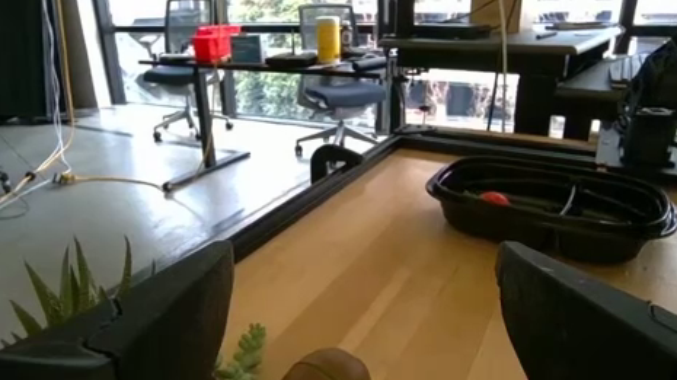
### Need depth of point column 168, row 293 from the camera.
Around 0.076 metres.

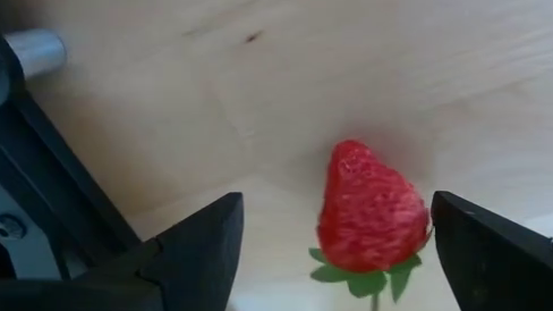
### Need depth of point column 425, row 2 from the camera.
Around 0.088 metres.

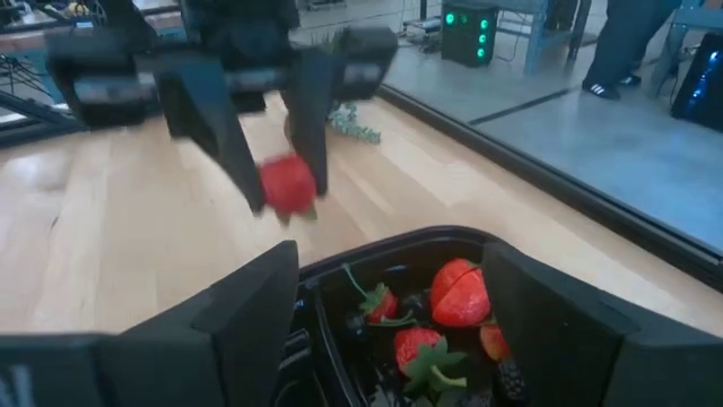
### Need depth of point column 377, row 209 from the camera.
Around 0.381 metres.

